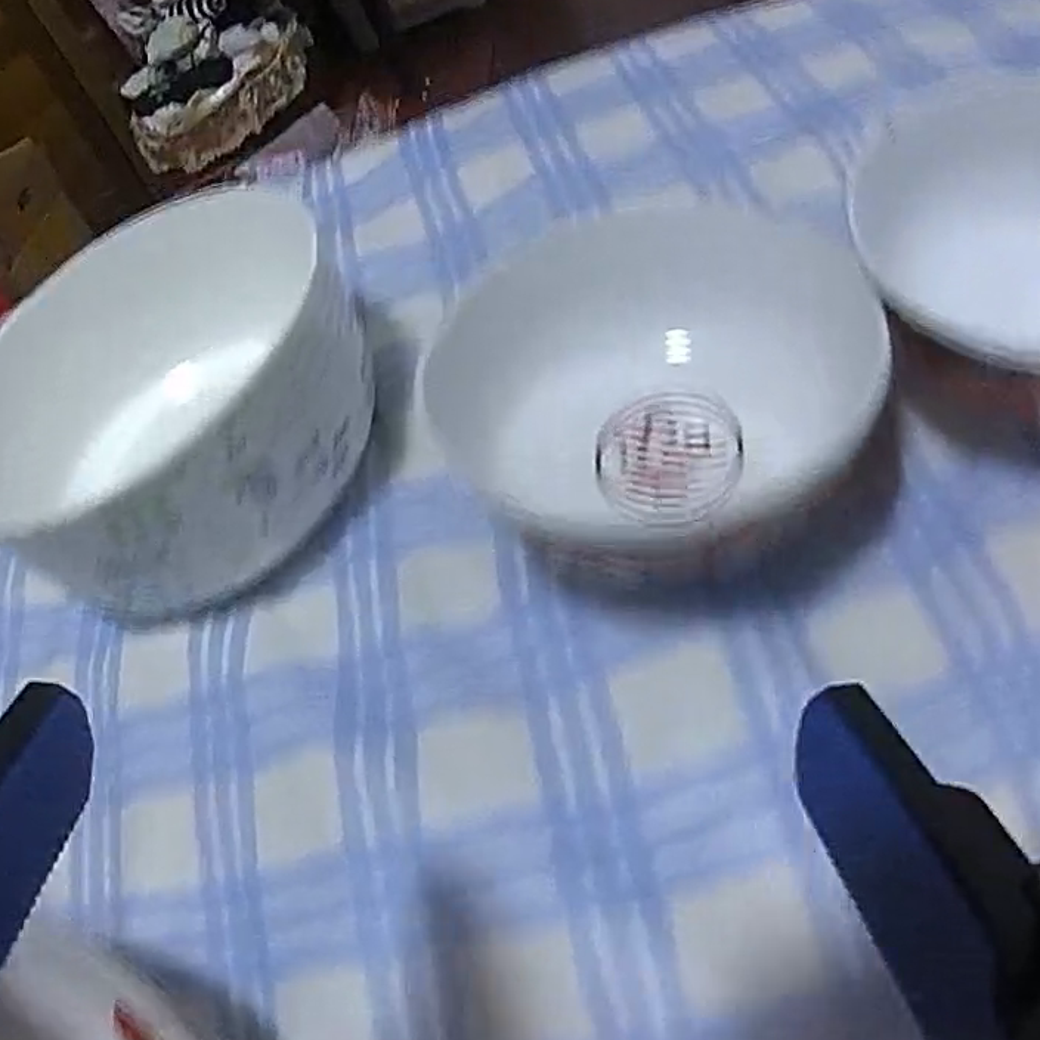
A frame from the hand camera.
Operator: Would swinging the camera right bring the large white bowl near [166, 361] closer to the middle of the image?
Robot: no
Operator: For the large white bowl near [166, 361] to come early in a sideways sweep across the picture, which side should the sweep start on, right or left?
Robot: left
